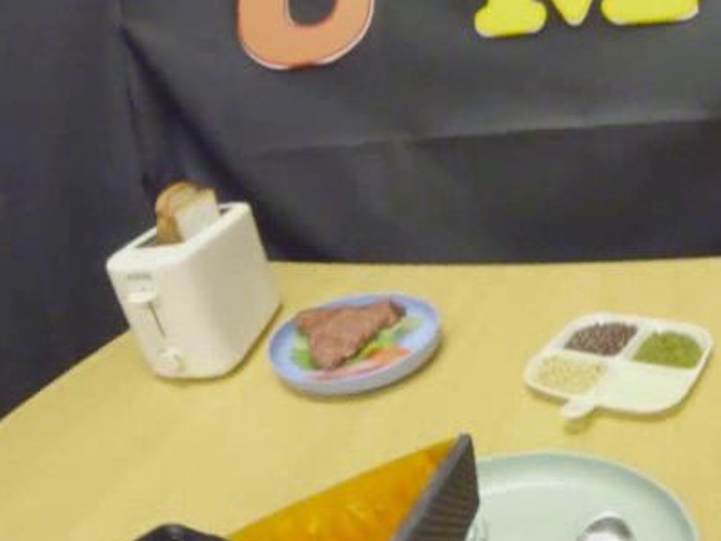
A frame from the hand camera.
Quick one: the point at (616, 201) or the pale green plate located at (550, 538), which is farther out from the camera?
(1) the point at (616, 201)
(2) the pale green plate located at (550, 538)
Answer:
1
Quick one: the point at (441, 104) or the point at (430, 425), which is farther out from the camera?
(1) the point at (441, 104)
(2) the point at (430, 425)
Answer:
1
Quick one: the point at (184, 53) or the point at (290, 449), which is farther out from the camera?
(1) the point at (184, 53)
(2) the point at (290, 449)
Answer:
1
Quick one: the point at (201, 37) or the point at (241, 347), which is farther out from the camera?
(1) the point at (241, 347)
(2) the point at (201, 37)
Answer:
2
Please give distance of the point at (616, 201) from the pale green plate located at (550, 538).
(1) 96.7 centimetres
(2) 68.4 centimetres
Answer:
2
